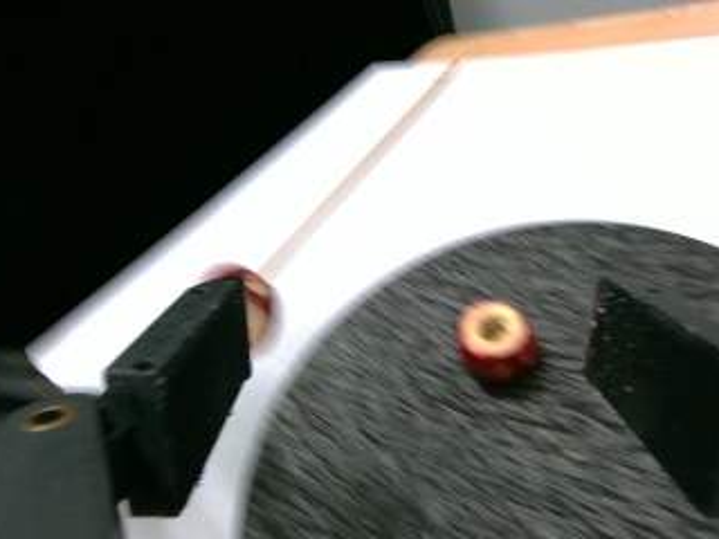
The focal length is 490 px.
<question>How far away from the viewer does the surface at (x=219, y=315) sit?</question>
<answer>8.8 cm</answer>
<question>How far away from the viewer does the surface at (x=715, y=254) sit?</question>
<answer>16.9 cm</answer>
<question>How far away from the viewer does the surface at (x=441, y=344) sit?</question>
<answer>21.7 cm</answer>
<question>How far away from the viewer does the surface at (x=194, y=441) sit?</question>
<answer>7.6 cm</answer>
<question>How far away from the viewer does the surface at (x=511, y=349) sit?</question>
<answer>17.7 cm</answer>
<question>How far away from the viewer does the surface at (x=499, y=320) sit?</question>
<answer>18.9 cm</answer>
